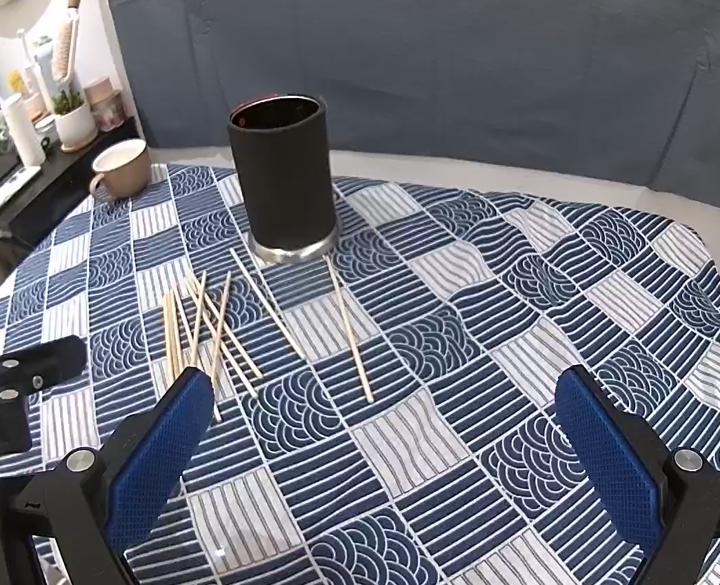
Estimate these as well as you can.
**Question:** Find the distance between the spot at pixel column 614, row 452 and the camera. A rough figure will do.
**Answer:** 8cm

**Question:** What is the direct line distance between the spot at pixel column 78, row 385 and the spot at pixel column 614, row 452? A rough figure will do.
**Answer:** 47cm

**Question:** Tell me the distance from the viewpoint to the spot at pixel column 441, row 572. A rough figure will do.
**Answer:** 25cm

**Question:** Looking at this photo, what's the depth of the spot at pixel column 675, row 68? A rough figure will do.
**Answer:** 39cm

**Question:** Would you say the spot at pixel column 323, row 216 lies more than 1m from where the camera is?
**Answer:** nope

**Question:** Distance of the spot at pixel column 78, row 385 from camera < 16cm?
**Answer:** nope

